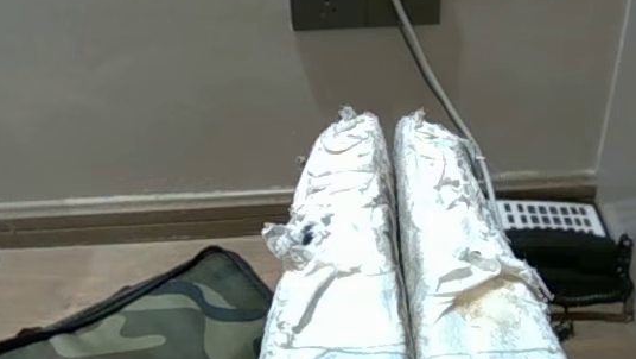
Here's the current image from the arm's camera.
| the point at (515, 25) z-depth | 92.1 centimetres. |
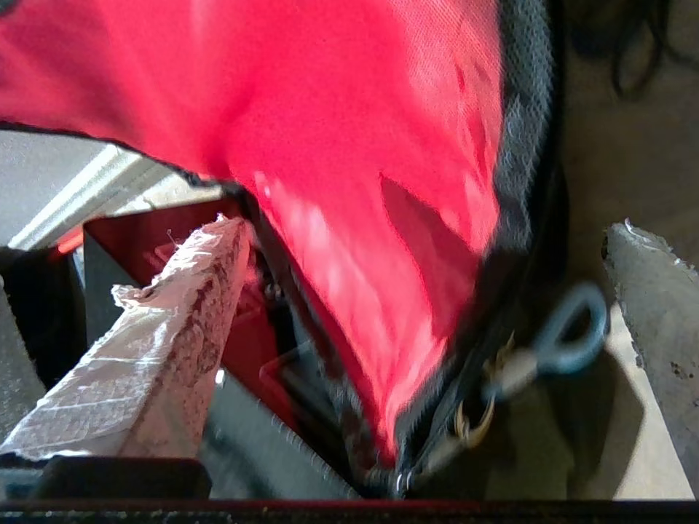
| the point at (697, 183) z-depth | 20.0 centimetres. |
